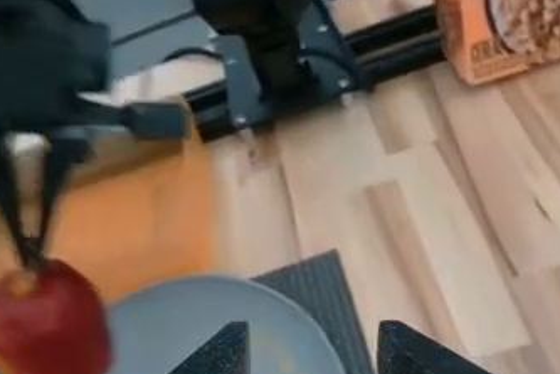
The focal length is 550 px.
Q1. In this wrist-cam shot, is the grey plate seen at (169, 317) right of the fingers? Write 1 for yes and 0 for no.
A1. 0

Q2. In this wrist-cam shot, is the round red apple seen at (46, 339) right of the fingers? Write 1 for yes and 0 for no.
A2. 0

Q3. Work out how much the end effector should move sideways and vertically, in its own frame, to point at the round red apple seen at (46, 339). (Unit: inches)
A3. In the gripper's frame, pointing the fingers straight at the round red apple seen at (46, 339) calls for a shift of 5.5 in to the left and 4.1 in down.

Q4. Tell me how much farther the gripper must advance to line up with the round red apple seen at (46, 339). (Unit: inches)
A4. The round red apple seen at (46, 339) is 7.1 in ahead.

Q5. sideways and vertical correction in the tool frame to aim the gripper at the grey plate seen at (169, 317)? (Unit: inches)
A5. In gripper coordinates, pointing the fingers straight at the grey plate seen at (169, 317) calls for a shift of 3.6 in to the left and 6.1 in down.

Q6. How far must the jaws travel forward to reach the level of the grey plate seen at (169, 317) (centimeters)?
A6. 30.1 cm ahead.

